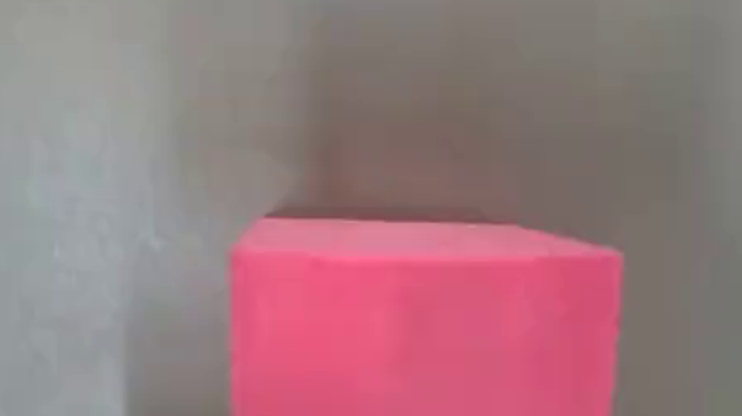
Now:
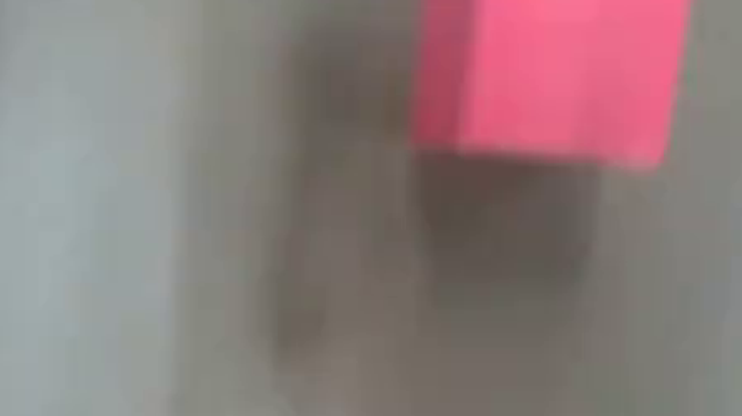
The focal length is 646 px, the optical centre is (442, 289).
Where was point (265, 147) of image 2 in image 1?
[25, 374]
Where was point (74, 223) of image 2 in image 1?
out of view
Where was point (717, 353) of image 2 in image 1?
out of view
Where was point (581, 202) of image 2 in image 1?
hidden
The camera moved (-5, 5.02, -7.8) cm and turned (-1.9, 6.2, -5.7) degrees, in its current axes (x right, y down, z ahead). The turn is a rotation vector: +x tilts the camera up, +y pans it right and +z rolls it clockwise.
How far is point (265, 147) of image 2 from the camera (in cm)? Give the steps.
Same point in image 1: (25, 374)
Lens distortion: small
Without the rotation = (25, 374) rotated by (1.9, -6.2, 5.7) degrees = (-86, 310)
Shift in x = -86 - 265 = -351 px
Pixels from centre = -86 - 442 = -528 px
Depth = (focal length · move right - pixels from centre · move ahead) / shift = (646 · (-5) - (-528) · (-7.8)) / (-351) = (-3230 - 4118.4) / (-351) = -7348.4 / (-351) = 20.9 cm
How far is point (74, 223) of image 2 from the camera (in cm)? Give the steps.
Same point in image 1: out of view, so can't triangulate
Estimated depth ≈ 19.6 cm
